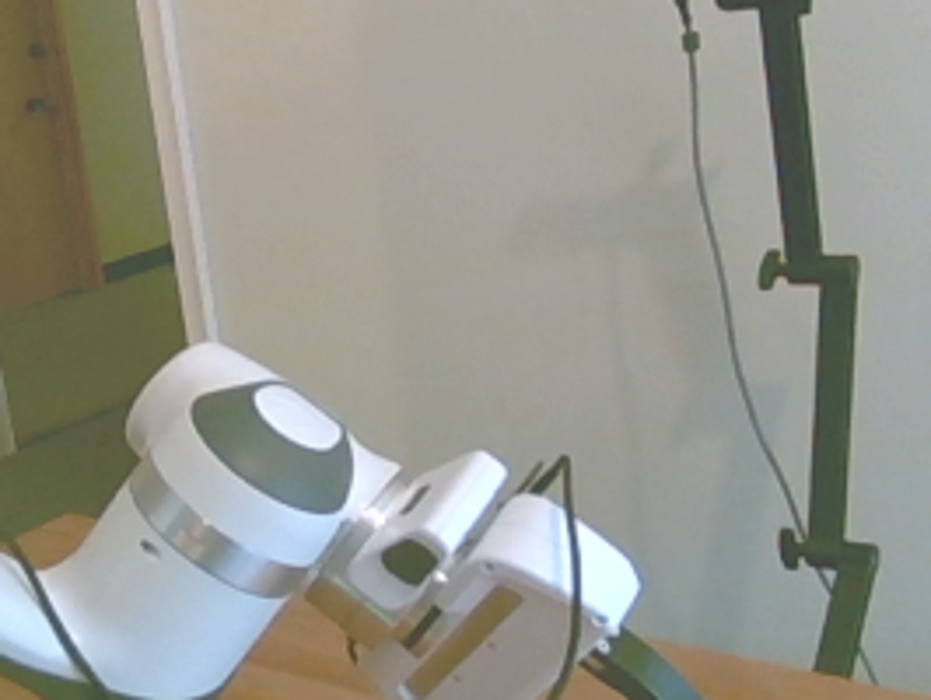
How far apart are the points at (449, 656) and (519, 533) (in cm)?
11.0
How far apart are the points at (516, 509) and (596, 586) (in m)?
0.052
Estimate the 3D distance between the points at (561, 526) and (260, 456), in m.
0.151
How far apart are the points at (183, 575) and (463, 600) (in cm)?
14.9
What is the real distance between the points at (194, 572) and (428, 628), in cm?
14.6
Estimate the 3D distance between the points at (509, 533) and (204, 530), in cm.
14.5
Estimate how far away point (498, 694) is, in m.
0.717
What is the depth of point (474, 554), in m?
0.649
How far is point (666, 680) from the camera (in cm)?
66.9
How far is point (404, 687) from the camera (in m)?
0.769
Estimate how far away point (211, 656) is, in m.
0.635
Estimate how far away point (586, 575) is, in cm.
63.8
